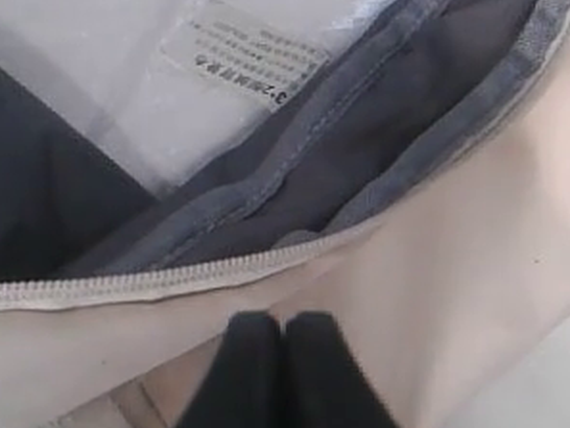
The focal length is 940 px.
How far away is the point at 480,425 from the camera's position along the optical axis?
1.168 feet

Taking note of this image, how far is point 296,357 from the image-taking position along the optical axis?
0.338 ft

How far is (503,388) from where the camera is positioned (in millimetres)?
362

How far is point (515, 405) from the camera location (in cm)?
36.0

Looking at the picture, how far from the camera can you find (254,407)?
9.3 centimetres

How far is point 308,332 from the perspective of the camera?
10.9 cm
